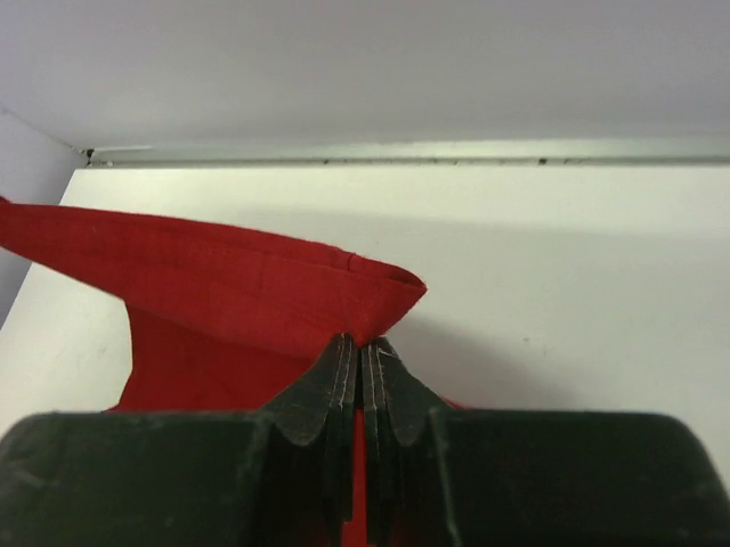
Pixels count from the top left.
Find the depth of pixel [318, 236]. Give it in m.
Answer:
0.504 m
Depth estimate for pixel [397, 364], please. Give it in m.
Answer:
0.118 m
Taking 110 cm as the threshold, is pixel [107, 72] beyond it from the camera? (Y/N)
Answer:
N
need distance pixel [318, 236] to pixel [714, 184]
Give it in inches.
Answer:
14.3 in
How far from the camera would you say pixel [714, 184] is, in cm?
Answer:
35.0 cm
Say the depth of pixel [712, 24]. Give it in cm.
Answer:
29.3 cm
